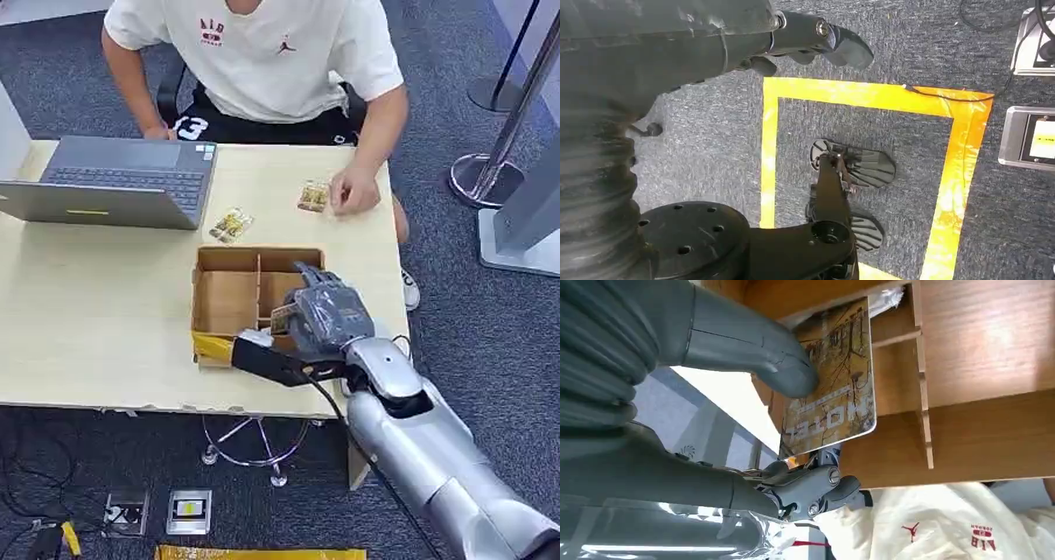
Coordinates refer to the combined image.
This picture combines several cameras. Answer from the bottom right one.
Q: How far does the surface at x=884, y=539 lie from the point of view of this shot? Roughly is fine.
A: 67 cm
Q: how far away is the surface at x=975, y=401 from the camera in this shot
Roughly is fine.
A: 19 cm
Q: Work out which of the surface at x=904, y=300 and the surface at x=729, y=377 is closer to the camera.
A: the surface at x=904, y=300
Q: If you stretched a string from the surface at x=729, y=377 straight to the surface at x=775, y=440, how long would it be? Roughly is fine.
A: 18 cm
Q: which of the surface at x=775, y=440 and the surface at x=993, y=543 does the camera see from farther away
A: the surface at x=993, y=543
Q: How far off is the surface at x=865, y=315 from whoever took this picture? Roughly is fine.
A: 12 cm
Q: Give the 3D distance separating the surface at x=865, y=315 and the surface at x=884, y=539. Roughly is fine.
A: 69 cm
